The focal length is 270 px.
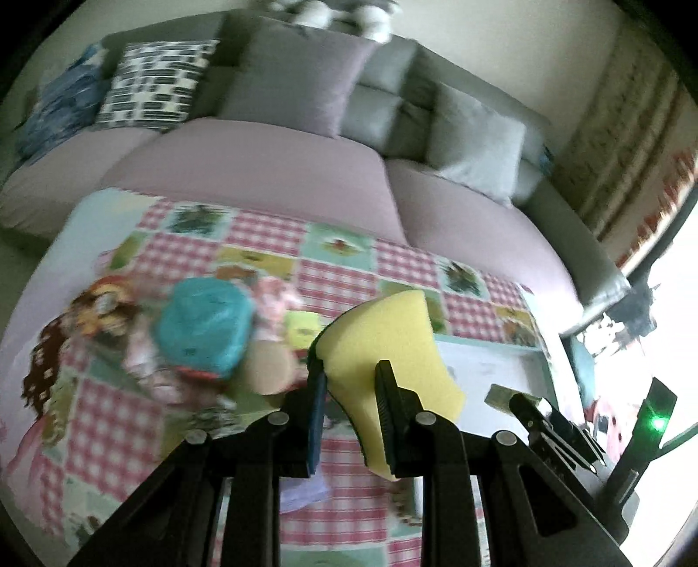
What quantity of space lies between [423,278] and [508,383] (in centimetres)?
23.2

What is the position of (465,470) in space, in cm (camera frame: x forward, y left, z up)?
(5.3, -2.9, -4.3)

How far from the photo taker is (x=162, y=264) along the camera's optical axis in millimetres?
310

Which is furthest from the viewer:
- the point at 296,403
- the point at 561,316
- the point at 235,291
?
the point at 561,316

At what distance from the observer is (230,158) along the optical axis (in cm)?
52.3

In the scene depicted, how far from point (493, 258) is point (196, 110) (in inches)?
43.19

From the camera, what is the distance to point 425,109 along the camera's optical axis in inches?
31.56

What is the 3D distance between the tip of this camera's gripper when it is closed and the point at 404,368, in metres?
0.03

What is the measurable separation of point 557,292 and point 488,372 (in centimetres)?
58.2

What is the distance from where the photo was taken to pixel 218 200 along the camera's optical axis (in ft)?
1.42

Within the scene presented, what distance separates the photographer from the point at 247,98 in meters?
0.62

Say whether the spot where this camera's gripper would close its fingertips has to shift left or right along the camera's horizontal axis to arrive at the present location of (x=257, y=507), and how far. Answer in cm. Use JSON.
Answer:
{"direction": "left", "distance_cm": 2.0}

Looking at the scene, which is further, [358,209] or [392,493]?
[358,209]

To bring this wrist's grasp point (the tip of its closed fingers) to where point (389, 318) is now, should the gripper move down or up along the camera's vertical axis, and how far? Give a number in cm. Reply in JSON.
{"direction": "up", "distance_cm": 2.5}

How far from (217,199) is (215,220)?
8.1cm

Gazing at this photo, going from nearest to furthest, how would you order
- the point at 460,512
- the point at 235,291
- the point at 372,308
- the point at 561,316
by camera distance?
the point at 460,512, the point at 372,308, the point at 235,291, the point at 561,316

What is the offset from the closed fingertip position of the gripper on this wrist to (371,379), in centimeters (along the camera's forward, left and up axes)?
(0.0, -1.2, -0.5)

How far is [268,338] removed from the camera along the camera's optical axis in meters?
0.24

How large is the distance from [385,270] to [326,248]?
10.2cm

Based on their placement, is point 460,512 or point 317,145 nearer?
point 460,512

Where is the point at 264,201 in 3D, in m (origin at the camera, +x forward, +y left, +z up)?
(0.468, 0.159, 0.187)

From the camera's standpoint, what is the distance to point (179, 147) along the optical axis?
20.15 inches

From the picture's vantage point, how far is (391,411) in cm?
8.4

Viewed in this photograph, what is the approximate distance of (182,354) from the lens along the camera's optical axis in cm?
18.6

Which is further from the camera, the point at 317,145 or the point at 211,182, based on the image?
the point at 317,145

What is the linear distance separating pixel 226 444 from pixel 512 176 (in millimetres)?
1141

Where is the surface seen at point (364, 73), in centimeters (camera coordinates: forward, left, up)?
(72.8, -6.3, 84.1)
